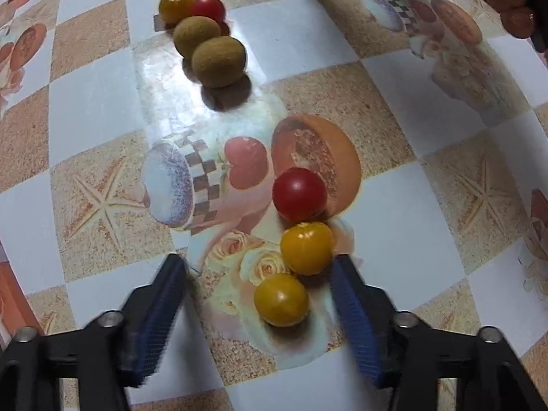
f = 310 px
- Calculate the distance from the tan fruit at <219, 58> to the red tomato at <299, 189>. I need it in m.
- Approx. 0.074 meters.
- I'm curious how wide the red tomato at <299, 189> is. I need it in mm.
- Approx. 22 millimeters.
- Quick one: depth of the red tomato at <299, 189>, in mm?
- Approx. 120 millimeters.
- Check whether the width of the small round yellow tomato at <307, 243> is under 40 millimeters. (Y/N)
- Y.
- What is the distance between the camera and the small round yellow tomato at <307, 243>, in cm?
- Approx. 11.4 centimeters.
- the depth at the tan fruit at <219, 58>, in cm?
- Approx. 13.8 centimeters.
